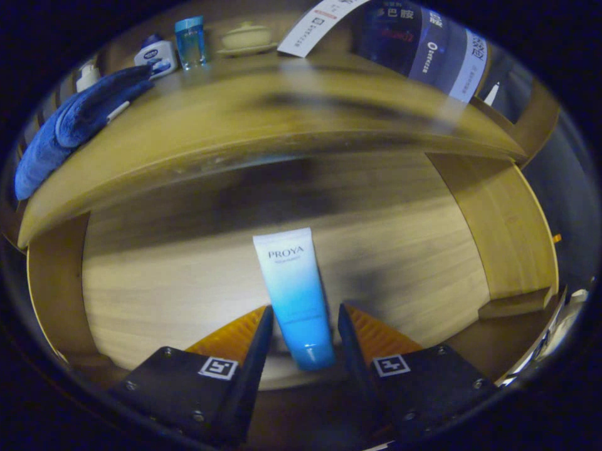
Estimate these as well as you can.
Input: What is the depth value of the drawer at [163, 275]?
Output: 14.4 centimeters
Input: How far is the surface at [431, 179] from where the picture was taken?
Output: 19.4 centimeters
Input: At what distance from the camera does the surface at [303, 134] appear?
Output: 7.5 centimeters
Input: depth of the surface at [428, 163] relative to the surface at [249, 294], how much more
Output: 6.4 centimeters
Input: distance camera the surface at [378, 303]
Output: 13.9 centimeters
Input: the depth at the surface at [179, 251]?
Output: 15.4 centimeters
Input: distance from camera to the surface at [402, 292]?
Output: 14.2 centimeters
